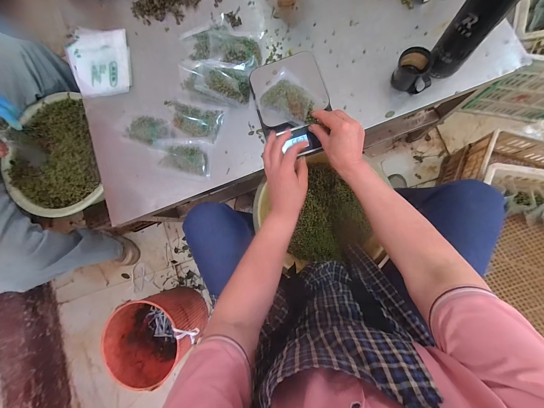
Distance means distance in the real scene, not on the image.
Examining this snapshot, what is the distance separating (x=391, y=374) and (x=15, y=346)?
142.1 cm

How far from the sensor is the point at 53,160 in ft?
2.296

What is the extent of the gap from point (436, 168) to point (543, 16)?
1.608 feet

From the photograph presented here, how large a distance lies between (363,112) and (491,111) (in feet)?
2.543

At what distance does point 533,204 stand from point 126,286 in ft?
4.771

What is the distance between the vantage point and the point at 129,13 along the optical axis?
647 mm

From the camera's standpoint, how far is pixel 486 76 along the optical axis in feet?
1.614

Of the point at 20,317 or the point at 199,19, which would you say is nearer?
the point at 199,19

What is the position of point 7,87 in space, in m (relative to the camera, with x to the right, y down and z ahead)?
(-0.825, -0.362, 0.713)

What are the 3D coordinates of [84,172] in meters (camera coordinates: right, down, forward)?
(-0.549, -0.093, 0.670)

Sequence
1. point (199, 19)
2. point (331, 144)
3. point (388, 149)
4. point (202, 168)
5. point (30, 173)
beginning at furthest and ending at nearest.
point (388, 149)
point (30, 173)
point (199, 19)
point (202, 168)
point (331, 144)

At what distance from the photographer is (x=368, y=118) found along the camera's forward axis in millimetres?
507

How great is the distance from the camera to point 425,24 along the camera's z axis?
20.62 inches

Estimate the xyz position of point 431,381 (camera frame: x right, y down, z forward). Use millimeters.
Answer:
(150, 168, 216)

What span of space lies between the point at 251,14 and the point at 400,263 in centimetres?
67.7

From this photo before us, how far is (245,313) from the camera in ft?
1.165

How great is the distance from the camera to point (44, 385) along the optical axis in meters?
0.955

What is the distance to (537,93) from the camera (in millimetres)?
777

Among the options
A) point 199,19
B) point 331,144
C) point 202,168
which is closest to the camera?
point 331,144

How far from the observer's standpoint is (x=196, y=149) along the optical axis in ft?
1.787

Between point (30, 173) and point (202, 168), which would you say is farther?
point (30, 173)

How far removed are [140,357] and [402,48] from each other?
1.224 m
